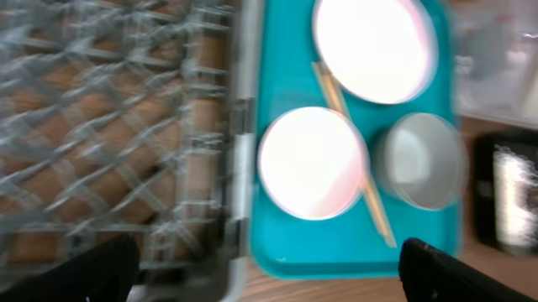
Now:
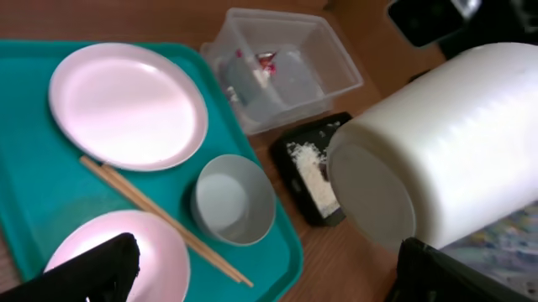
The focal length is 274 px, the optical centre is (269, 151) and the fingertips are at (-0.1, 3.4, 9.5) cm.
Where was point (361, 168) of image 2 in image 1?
out of view
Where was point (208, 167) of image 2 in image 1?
[409, 119]
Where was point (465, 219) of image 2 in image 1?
out of view
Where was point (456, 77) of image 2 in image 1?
out of view
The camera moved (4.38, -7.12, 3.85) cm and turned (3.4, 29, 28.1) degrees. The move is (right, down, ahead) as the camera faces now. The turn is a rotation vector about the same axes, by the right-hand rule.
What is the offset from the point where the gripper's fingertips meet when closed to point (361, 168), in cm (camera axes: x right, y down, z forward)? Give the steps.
In image 1: out of view, so can't triangulate
Estimated depth ≈ 12.7 cm
Right of the camera = (x - centre x) × depth / focal length = (361 - 269) × 12.7 / 274 = 4.3 cm
Down from the camera = (y - centre y) × depth / focal length = (168 - 151) × 12.7 / 274 = 0.8 cm
Offset = (right, down, depth) - fingertips = (4.3, 0.8, 12.7) - (-0.1, 3.4, 9.5) = (4.4, -2.6, 3.2) cm
Would closing now pinch that exact spot? no
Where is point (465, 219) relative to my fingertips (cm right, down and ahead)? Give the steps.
In image 1: out of view, so can't triangulate
Estimated depth ≈ 10.1 cm
Right of the camera = (x - centre x) × depth / focal length = (465 - 269) × 10.1 / 274 = 7.2 cm
Down from the camera = (y - centre y) × depth / focal length = (219 - 151) × 10.1 / 274 = 2.5 cm
Offset = (right, down, depth) - fingertips = (7.2, 2.5, 10.1) - (-0.1, 3.4, 9.5) = (7.3, -0.9, 0.6) cm
Would closing now pinch that exact spot? no
